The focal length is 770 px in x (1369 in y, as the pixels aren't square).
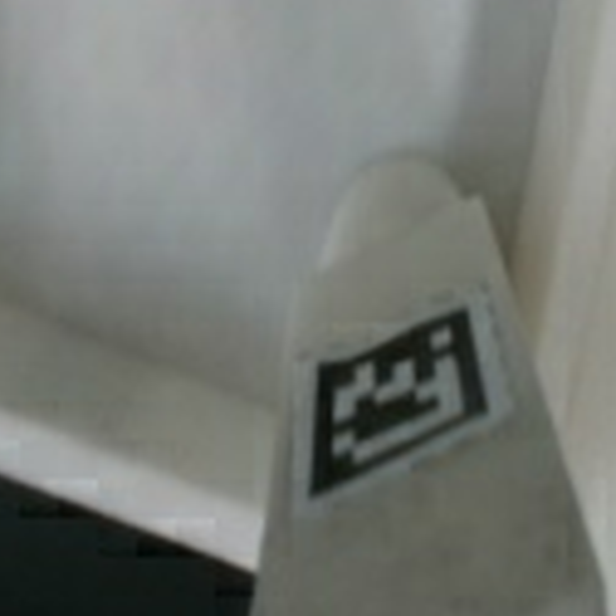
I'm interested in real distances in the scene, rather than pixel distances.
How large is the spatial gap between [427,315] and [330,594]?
1.43 inches

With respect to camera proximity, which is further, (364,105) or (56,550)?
(56,550)

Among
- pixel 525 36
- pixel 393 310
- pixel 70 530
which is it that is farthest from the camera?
pixel 70 530

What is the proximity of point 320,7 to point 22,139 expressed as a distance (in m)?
0.058

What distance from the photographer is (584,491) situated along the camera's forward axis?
0.413 ft

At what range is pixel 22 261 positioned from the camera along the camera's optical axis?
15.3 centimetres

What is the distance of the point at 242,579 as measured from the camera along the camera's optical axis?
167 mm

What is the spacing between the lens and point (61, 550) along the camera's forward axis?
16.8cm

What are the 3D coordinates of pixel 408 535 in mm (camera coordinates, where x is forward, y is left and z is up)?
(72, -9, -12)

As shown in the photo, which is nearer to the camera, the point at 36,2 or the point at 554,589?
the point at 554,589

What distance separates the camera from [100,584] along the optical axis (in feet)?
0.554

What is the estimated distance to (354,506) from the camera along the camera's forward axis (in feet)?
0.256

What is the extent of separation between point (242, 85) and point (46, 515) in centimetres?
6.8

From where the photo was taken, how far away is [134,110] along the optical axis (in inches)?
5.74

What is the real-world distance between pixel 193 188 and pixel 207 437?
0.027m

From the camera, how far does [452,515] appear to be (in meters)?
0.071

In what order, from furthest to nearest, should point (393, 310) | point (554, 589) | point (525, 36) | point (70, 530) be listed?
1. point (70, 530)
2. point (525, 36)
3. point (393, 310)
4. point (554, 589)

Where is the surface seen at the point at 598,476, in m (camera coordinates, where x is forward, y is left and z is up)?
(0.125, -0.048, -0.016)

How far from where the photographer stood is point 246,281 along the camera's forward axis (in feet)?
0.494

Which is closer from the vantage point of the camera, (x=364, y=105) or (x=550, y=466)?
(x=550, y=466)

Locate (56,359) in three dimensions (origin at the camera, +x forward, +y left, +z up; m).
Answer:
(0.148, 0.048, -0.005)

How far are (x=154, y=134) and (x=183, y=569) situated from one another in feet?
0.178
